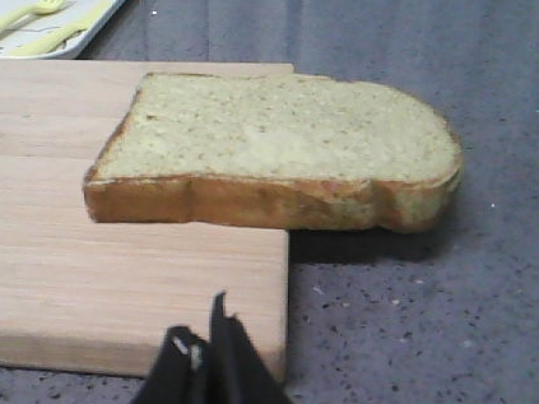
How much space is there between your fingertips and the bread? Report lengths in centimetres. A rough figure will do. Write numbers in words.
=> fifteen centimetres
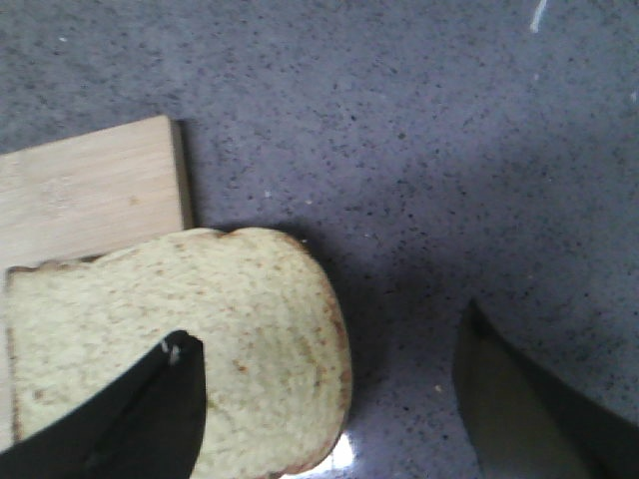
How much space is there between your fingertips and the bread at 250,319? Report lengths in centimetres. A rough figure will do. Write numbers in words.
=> ten centimetres
